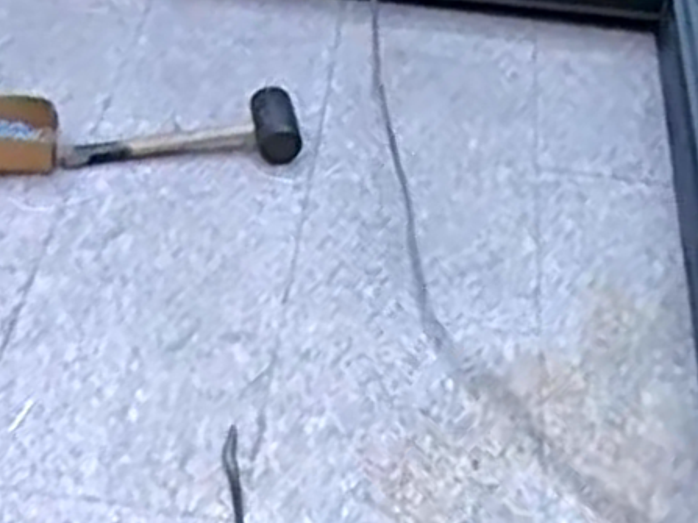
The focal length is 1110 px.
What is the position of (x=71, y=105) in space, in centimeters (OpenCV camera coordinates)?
(-38.1, -21.4, 151.8)

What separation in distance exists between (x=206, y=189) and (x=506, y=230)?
0.386m

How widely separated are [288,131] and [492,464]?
525 mm

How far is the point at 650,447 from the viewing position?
121.0cm

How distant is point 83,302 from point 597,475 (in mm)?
603

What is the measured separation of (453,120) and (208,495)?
0.680 metres

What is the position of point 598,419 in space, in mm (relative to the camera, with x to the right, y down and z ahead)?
(273, 173, 1225)

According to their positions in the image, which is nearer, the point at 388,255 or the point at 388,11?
the point at 388,255

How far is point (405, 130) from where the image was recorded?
5.028 feet

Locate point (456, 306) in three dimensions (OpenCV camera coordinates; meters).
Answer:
(0.127, 0.053, 1.317)

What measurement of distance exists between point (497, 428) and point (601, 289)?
263 mm

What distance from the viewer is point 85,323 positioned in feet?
4.116

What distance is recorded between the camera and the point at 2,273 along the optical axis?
4.259 feet

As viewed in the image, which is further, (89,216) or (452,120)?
(452,120)

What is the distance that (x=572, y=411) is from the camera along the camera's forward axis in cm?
122.7

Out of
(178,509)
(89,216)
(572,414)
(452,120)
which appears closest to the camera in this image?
(178,509)

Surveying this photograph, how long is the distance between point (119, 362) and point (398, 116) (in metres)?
0.557

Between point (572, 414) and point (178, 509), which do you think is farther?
point (572, 414)

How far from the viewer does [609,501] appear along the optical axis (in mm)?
1155

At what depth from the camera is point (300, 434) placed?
1.177m

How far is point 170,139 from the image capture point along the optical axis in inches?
57.83

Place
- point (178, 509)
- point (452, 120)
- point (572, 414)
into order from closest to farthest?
point (178, 509), point (572, 414), point (452, 120)

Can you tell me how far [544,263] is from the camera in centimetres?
138.6
